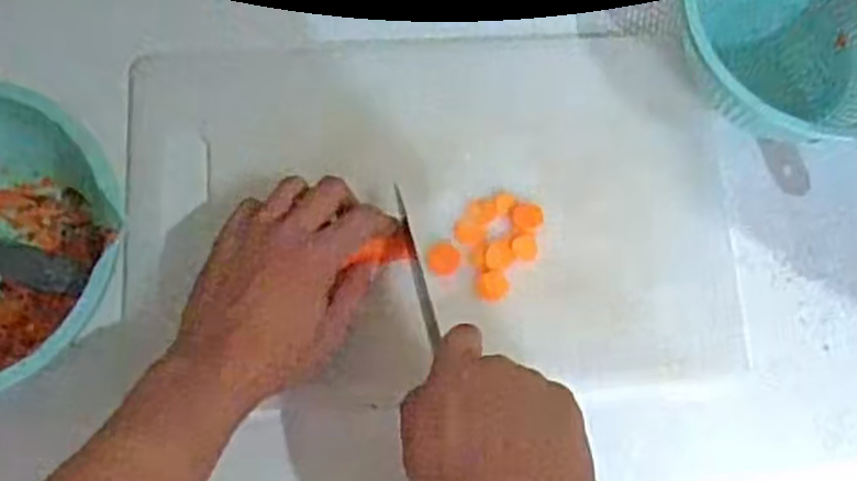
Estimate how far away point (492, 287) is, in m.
0.55
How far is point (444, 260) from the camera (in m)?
0.56
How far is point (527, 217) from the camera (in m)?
0.57
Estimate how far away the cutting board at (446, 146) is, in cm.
57.0
